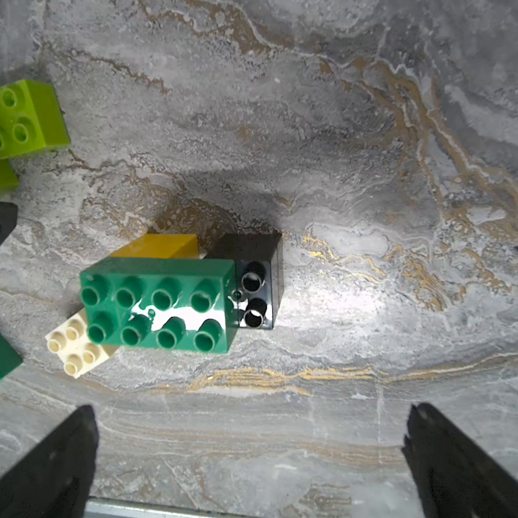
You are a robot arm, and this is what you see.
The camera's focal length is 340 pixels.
Q: As seen in the picture, which way should the gripper move horizontally to close the gap between itself and the started giraffe at (157, 303)?
A: left
Q: If the black brick at (256, 288) stays put, which way does the started giraffe at (157, 303) go to reach it, right or left?
A: right
